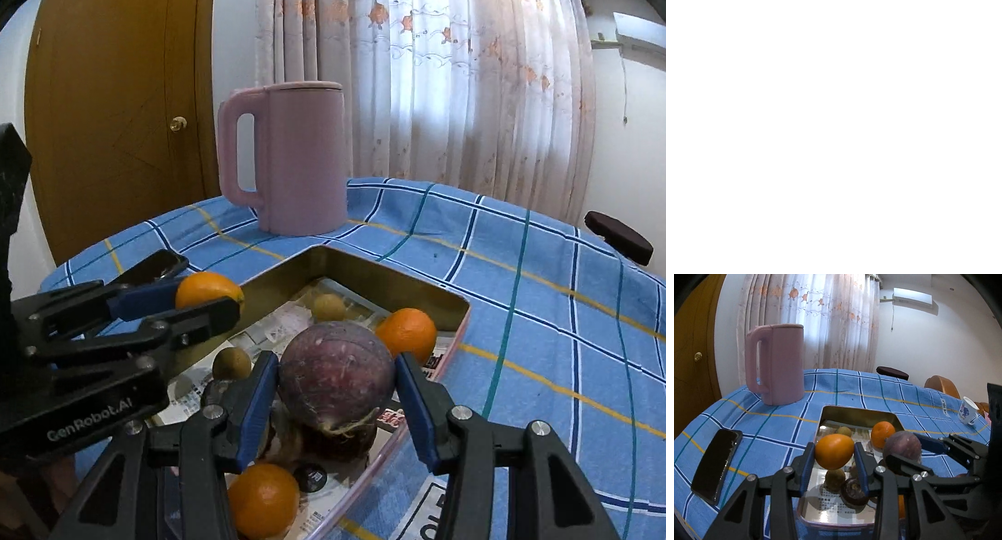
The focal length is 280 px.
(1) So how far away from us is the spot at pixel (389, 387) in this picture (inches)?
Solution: 3.9
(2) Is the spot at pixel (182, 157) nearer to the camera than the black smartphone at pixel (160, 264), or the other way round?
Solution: black smartphone at pixel (160, 264)
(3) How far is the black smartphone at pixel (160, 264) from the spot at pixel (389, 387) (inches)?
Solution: 12.9
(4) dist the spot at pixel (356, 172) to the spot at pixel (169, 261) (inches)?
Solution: 34.4
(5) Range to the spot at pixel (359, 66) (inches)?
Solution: 33.2
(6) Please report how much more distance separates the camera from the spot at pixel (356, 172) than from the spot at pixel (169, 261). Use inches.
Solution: 28.9
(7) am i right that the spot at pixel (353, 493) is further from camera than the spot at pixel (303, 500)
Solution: no
